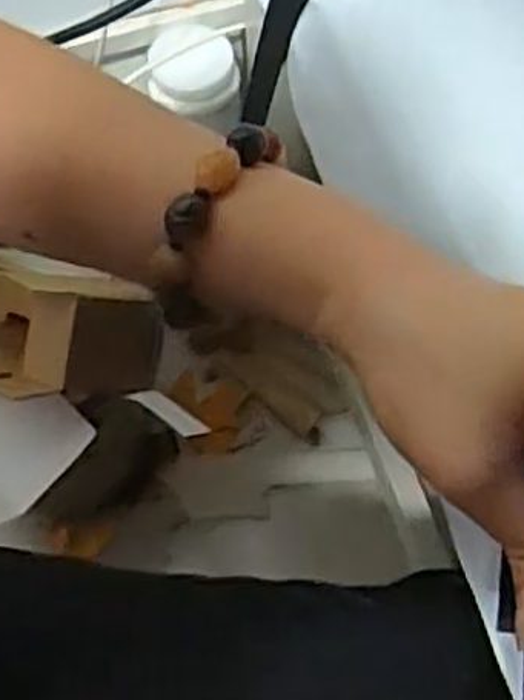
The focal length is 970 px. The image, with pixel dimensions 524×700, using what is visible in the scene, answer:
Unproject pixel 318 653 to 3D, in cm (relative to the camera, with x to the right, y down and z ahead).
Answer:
(2.8, 14.7, 49.4)

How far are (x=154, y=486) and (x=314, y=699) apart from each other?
0.595 meters

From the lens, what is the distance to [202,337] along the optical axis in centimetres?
106.3

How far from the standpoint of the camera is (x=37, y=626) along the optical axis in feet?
1.640

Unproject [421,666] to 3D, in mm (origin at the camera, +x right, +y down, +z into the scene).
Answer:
(76, 150, 482)

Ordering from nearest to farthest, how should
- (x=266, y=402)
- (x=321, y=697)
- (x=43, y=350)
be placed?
1. (x=321, y=697)
2. (x=43, y=350)
3. (x=266, y=402)

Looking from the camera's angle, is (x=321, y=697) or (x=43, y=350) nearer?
(x=321, y=697)

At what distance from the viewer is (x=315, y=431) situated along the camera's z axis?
1059 mm

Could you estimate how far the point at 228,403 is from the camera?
3.502ft

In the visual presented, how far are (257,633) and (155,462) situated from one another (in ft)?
1.846

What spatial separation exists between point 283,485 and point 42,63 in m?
0.773

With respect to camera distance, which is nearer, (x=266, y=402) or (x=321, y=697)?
(x=321, y=697)

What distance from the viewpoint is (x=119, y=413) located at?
1.059m

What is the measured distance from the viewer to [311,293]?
295 mm

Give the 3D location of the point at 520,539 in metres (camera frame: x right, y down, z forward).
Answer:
(0.071, 0.051, 0.274)

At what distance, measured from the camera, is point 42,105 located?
31.1 centimetres

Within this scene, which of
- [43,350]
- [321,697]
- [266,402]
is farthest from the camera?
[266,402]

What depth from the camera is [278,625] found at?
1.664 feet

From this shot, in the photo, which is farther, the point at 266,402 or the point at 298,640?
the point at 266,402

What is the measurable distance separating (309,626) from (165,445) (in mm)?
566

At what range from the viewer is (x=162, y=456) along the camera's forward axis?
1055 millimetres

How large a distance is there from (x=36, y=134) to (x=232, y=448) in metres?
0.773

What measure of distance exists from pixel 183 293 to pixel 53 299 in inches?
24.45
